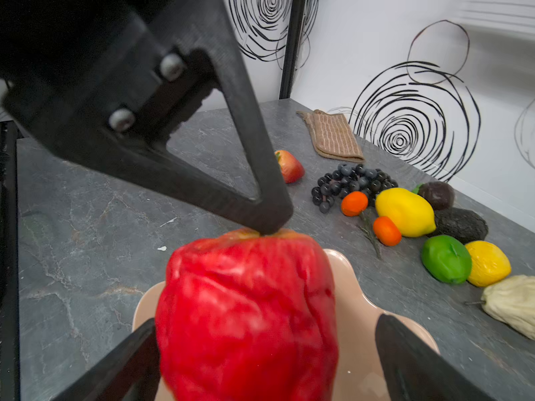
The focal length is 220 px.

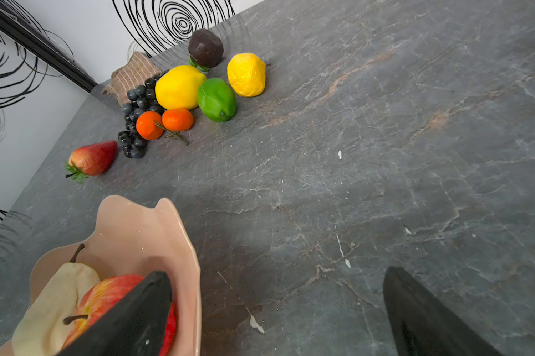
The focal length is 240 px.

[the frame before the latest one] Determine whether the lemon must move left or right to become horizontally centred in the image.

left

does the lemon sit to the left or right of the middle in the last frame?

left

